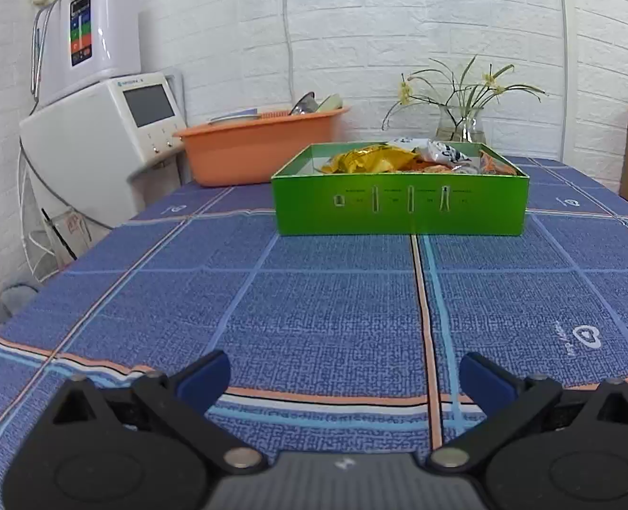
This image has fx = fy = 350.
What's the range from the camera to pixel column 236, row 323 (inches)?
10.5 in
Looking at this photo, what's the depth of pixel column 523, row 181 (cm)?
31.8 cm
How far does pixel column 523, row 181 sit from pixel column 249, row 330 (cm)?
30.4 cm
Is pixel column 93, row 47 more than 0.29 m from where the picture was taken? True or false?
True
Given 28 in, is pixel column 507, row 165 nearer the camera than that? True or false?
True
